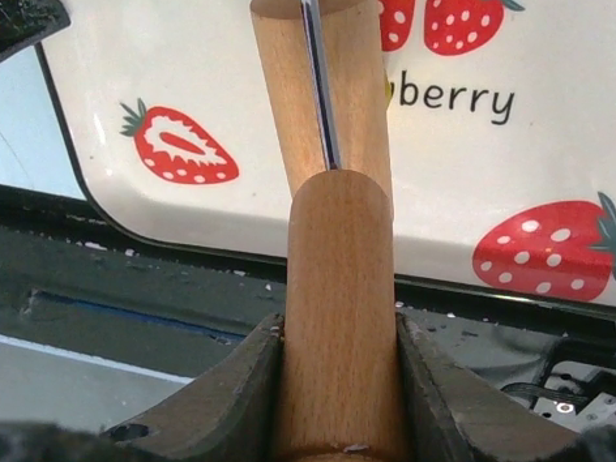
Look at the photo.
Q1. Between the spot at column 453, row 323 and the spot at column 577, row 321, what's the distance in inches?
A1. 2.9

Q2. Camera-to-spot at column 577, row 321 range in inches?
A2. 12.6

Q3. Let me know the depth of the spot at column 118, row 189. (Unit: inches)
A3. 13.5

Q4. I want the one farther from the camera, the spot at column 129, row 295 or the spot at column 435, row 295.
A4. spot at column 129, row 295

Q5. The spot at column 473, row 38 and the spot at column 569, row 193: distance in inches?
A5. 3.6

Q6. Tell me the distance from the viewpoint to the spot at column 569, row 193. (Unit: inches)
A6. 10.6

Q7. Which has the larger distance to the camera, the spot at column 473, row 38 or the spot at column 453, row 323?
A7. spot at column 453, row 323

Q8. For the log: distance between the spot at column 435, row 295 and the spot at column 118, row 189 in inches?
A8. 7.9

